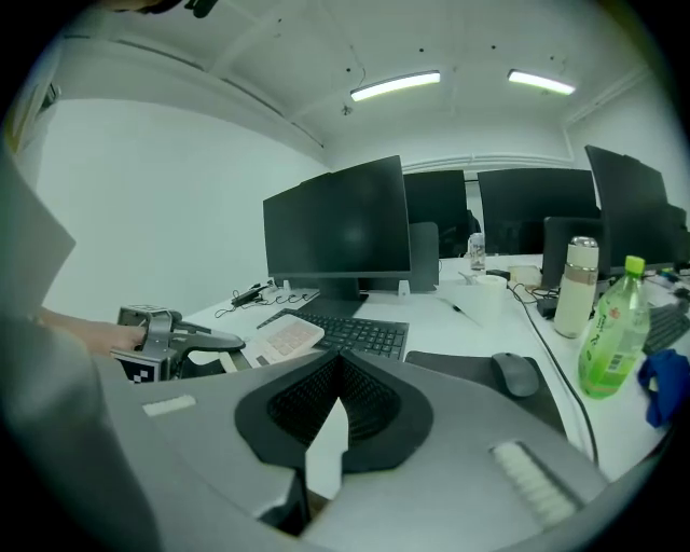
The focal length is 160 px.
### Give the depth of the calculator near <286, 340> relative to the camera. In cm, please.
23.0 cm.

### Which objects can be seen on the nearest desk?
Monitor, keyboard, mouse, mouse pad, calculator, bottles, white cup, blue cloth-like item

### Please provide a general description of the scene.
The photo shows a wide-angle view of an office with white walls, ceiling lights and white desks holding several dark monitors. A keyboard, a mouse, bottles and other small items rest on the nearest desk. A gripper fills the foreground, and a hand holding another device is visible on the left.

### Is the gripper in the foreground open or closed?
The gripper appears to be partly open, with a gap visible between its jaws.

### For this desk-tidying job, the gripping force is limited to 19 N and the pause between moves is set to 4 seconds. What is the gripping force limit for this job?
19 N

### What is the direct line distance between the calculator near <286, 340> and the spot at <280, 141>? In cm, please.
262.6 cm.

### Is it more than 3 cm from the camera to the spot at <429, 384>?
Yes.

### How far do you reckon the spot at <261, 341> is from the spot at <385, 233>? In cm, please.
35.0 cm.

